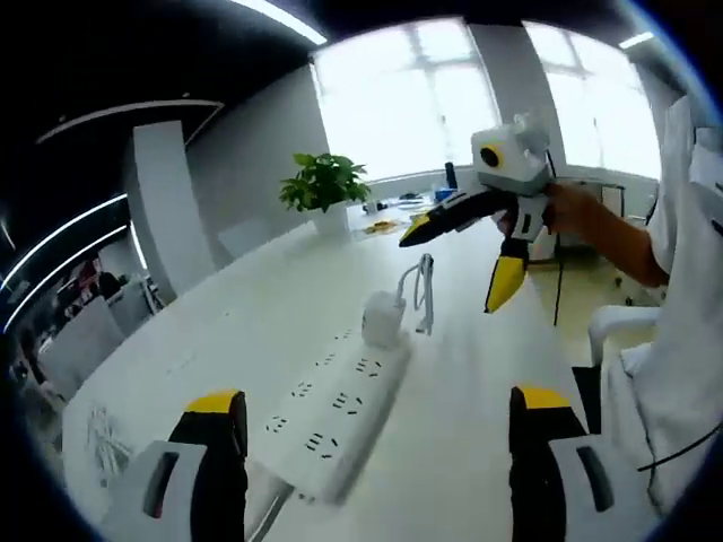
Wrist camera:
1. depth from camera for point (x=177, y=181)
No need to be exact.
I'd estimate 1951 mm.
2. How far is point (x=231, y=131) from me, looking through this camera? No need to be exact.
The camera is 2315 mm from point (x=231, y=131).
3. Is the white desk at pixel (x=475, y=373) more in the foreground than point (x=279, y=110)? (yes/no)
Yes
